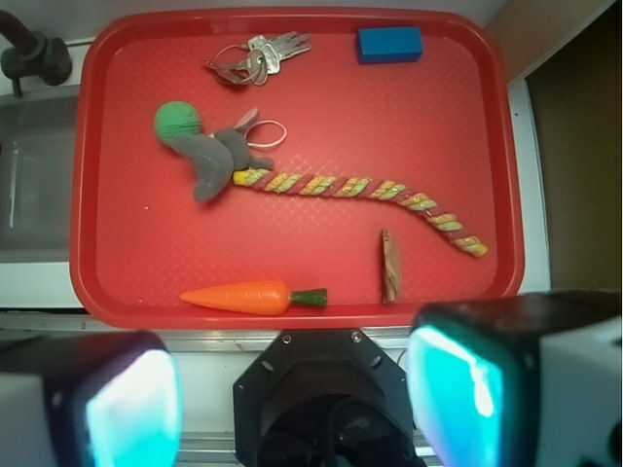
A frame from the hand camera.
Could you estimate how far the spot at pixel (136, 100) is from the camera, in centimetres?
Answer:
30.1
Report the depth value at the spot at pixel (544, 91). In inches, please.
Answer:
11.7
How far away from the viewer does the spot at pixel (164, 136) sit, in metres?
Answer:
0.268
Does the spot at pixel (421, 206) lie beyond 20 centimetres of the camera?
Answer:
yes
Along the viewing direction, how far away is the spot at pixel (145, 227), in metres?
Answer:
0.291
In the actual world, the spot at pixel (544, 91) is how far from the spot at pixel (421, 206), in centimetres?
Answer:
17.9
